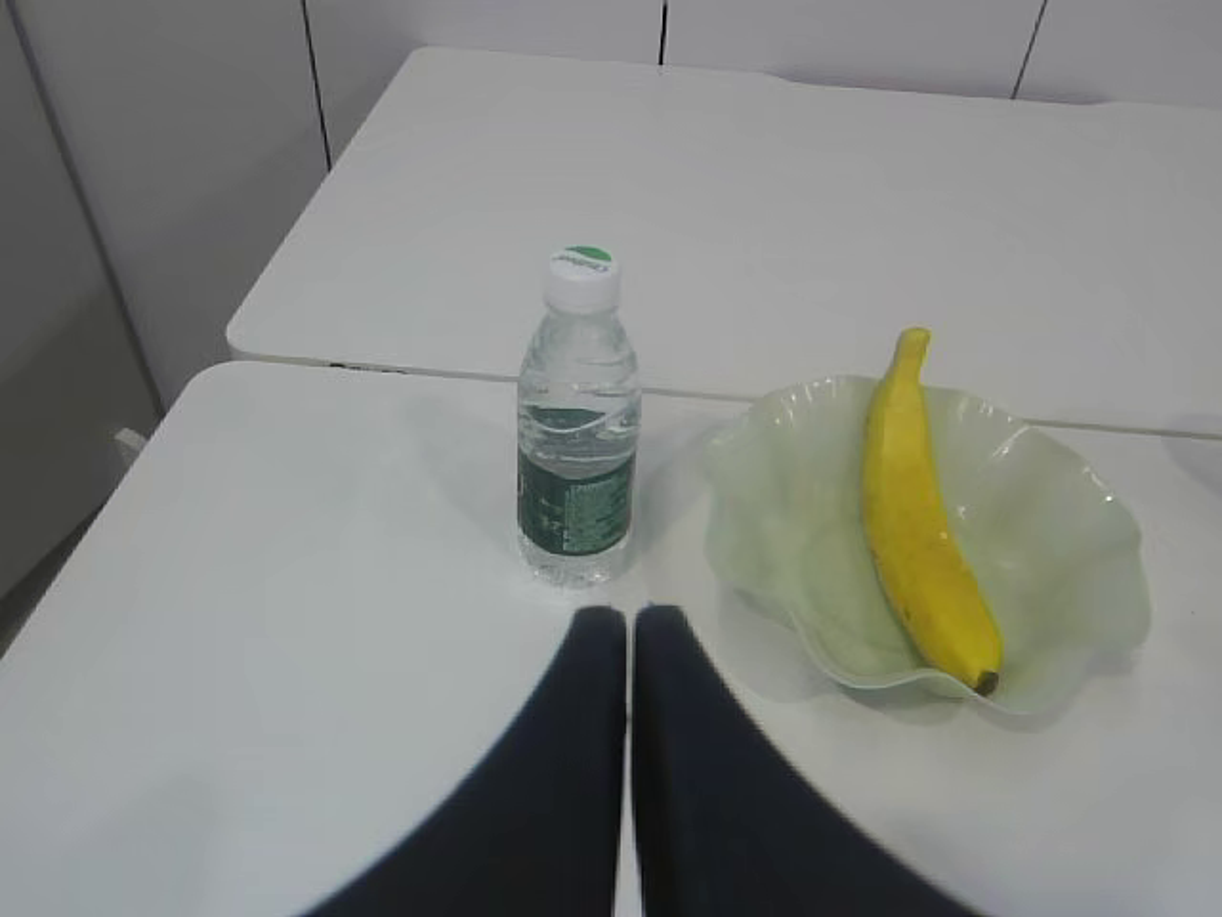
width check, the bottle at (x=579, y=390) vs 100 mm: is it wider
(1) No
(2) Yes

1

